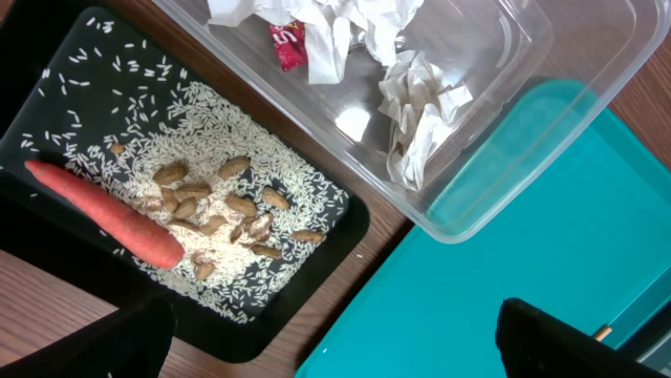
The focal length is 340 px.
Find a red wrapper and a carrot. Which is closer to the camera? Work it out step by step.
Red wrapper: pixel (287, 35), depth ≈ 22.5 cm
Carrot: pixel (138, 232), depth ≈ 26.8 cm
Depths: 22.5 < 26.8
Answer: red wrapper
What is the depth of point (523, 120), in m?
0.295
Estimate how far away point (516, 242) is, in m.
0.343
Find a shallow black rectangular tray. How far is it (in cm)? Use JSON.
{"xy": [49, 237], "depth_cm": 27.1}
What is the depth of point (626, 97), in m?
0.314
